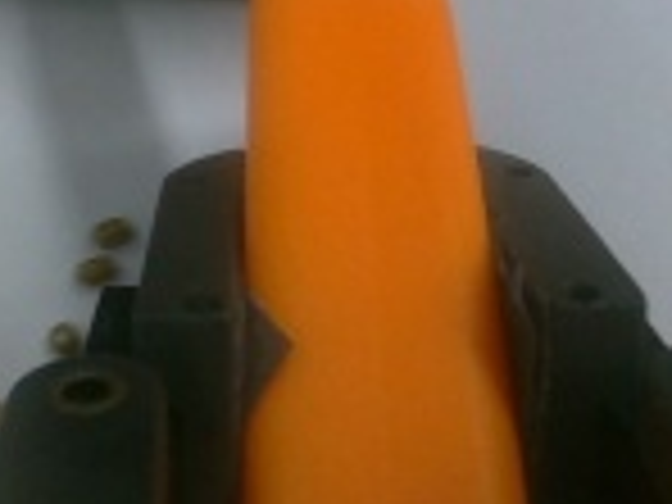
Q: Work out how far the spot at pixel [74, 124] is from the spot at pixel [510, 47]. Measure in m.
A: 0.09 metres
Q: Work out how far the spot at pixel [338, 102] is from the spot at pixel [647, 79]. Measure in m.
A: 0.15 metres
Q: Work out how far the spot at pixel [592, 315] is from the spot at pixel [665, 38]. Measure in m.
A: 0.16 metres
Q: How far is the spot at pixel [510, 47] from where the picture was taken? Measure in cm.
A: 20 centimetres
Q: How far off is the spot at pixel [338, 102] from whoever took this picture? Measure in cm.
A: 8 centimetres
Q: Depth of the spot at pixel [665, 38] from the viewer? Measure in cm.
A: 21 centimetres
